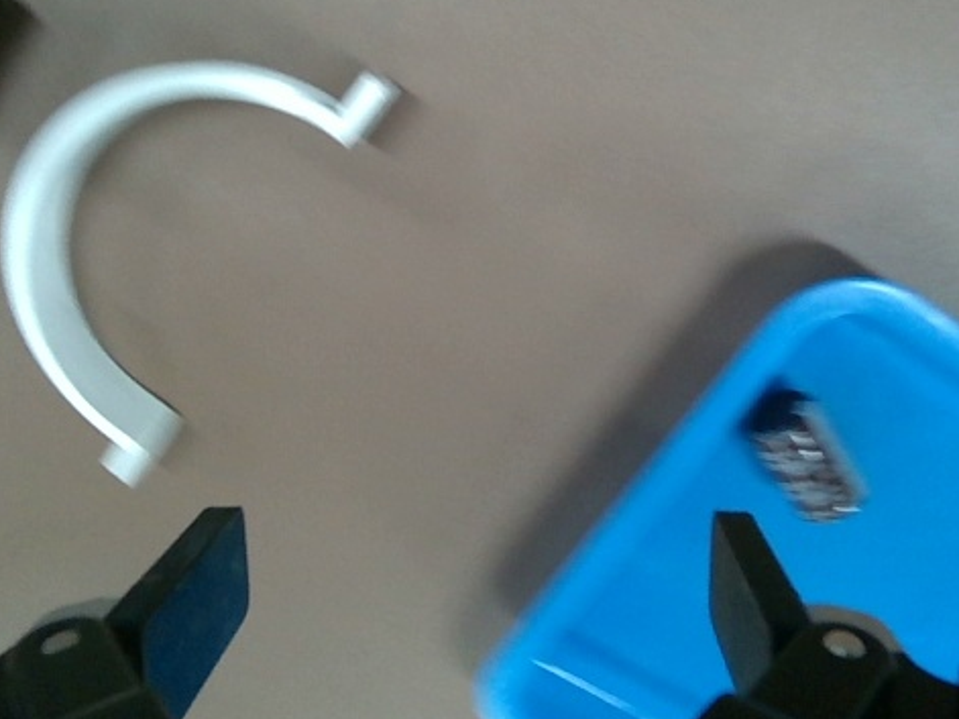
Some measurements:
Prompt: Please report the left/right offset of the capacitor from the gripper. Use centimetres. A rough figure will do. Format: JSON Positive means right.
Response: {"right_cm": 12}

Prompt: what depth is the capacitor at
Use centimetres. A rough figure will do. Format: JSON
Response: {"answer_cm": 30}

